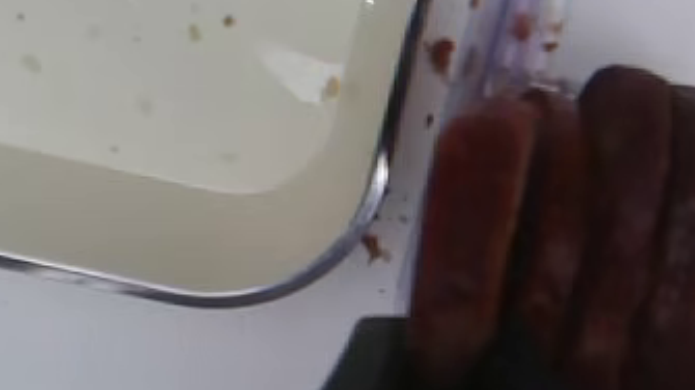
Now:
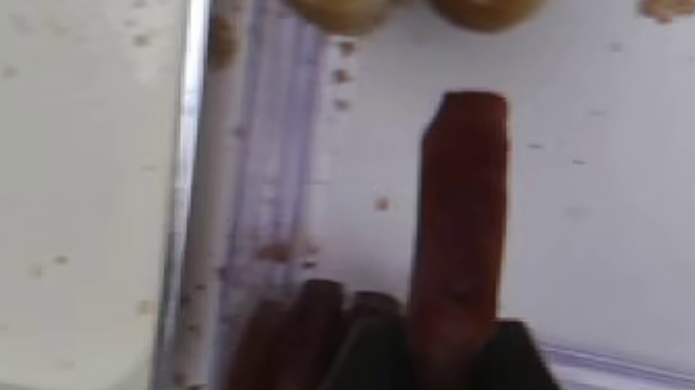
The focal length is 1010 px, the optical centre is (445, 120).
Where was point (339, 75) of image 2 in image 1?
out of view
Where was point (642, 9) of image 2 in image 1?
out of view
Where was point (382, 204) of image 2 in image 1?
out of view
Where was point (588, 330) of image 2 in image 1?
out of view
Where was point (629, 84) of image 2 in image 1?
out of view
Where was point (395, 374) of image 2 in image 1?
on the gripper
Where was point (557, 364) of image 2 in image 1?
out of view
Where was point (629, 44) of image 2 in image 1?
out of view
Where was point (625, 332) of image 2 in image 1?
out of view
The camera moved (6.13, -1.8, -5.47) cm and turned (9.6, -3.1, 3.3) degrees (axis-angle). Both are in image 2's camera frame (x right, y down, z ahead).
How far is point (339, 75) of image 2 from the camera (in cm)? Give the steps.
Match in image 1: out of view, so can't triangulate
Depth by eye ≈ 22.8 cm
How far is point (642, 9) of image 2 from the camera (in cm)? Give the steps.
Match in image 1: out of view, so can't triangulate
Depth by eye ≈ 22.3 cm
